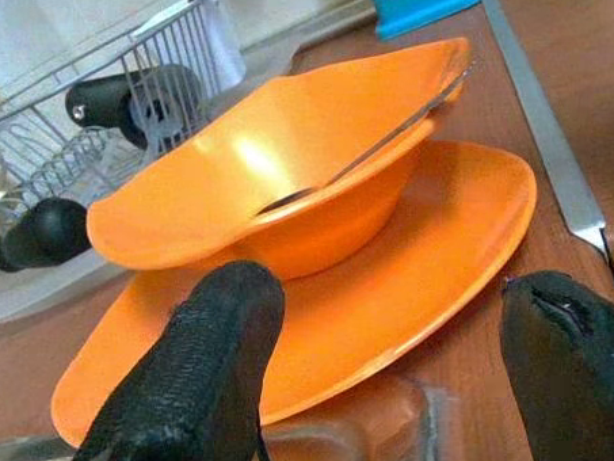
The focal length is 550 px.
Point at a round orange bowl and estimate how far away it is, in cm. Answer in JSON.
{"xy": [264, 176], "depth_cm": 33.2}
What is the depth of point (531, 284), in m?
0.093
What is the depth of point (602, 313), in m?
0.077
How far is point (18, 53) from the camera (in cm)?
71.8
